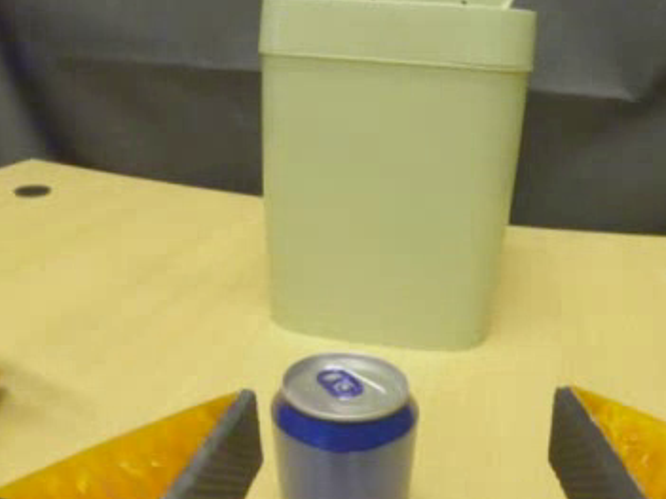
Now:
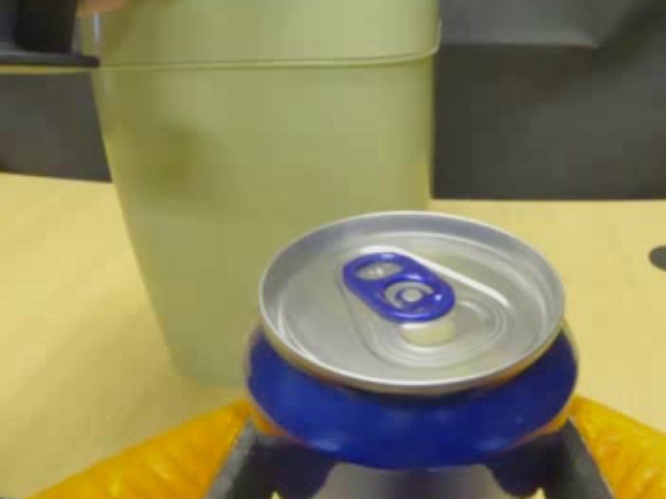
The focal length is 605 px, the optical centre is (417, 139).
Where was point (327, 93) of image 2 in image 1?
[454, 93]
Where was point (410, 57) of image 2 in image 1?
[515, 73]
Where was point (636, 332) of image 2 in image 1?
[661, 337]
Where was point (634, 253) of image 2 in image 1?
[657, 271]
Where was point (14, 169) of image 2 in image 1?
[93, 166]
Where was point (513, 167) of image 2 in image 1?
[553, 200]
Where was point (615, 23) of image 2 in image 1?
[651, 82]
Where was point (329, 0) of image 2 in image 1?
[464, 26]
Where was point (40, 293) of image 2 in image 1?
[135, 262]
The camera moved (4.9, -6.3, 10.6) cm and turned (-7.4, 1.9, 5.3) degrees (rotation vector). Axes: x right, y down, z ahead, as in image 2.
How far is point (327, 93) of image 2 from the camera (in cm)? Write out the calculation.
Same point in image 1: (454, 93)
Lens distortion: small
Without the rotation = (454, 93) rotated by (7.4, -1.9, -5.3) degrees = (426, 11)
Parallax in x = 426 − 327 = 99 px
Pixels from centre = 426 − 417 = 9 px
Depth = (focal length × move right − pixels from centre × move ahead) / parallax = (605 × 4.9 − 9 × 10.6) / 99 = (2964.5 − 95.4) / 99 = 2869.1 / 99 = 29.0 cm
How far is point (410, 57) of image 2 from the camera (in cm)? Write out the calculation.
Same point in image 1: (515, 73)
Lens distortion: too large to triangulate
Depth by eye ≈ 29.0 cm
